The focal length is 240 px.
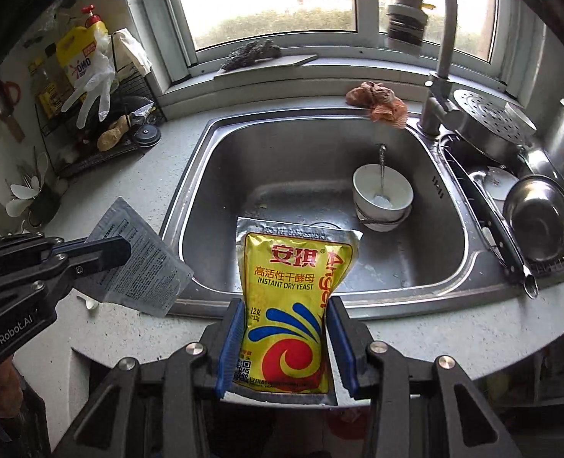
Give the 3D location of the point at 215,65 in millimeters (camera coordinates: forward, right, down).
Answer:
(474, -168, -421)

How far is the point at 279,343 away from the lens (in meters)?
0.098

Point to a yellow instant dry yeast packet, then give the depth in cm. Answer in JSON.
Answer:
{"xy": [285, 300], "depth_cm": 10.5}

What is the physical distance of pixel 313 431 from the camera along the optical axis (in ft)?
2.143

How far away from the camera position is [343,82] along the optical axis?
0.433 m

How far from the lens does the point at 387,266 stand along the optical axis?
0.427 meters

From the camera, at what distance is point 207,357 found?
0.068 metres

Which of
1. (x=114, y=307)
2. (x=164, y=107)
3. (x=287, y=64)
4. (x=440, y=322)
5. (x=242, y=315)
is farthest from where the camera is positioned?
(x=164, y=107)

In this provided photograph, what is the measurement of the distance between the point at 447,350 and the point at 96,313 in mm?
442

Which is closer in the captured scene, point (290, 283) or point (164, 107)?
point (290, 283)

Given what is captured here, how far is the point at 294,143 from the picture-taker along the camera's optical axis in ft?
1.550

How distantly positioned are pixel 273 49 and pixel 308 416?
118.2cm

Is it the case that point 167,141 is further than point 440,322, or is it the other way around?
point 167,141

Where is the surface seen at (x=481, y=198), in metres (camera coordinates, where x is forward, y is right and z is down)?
(0.251, 0.294, -0.051)

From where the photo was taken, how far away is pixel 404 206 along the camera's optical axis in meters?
0.392

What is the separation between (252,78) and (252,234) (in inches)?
18.70

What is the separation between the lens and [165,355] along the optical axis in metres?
0.204

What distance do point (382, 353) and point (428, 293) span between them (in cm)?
18.6

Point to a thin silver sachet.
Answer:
[139, 265]
